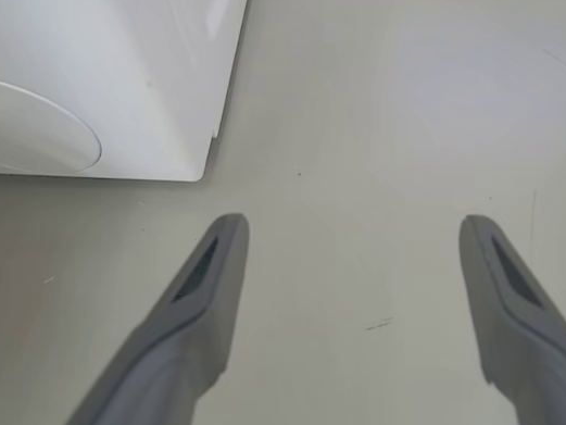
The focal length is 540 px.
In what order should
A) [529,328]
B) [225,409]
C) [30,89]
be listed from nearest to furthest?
[529,328] → [30,89] → [225,409]

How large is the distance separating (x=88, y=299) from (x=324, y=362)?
0.156 meters

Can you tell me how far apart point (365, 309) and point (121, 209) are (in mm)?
183

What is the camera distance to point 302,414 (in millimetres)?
317

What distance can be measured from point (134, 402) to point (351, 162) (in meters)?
0.333

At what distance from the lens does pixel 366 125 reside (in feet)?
1.311

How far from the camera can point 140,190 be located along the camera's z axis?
394mm

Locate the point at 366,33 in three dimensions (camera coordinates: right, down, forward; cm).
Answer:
(7.1, -15.3, 44.2)

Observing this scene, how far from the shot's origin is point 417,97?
0.406m

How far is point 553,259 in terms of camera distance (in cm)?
33.7

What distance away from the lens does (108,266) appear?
0.372m

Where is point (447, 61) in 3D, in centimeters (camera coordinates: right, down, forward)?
(13.4, -12.3, 42.0)

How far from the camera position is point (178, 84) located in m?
0.299

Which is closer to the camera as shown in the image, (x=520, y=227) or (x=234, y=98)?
(x=520, y=227)

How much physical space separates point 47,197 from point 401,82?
10.97 inches

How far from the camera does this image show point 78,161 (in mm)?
354

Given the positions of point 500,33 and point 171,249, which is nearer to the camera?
point 171,249

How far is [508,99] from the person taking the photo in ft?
1.299

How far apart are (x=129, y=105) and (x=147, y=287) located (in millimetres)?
126

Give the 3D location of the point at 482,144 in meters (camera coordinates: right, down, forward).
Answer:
(0.147, -0.049, 0.381)

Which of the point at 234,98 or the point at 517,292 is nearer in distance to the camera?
the point at 517,292

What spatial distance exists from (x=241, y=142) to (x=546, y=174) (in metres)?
0.223

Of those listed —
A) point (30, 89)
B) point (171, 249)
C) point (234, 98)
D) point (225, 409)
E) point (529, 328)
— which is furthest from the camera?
point (234, 98)
